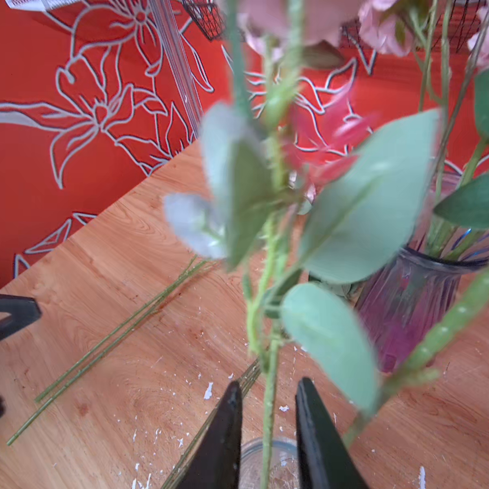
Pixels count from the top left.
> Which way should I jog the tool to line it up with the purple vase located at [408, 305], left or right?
Right
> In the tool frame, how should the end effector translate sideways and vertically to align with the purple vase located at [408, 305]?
13.4 centimeters to the right / 8.4 centimeters down
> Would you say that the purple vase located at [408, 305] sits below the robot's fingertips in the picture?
No
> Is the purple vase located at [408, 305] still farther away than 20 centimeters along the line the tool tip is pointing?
No
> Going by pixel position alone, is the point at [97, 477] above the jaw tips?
No
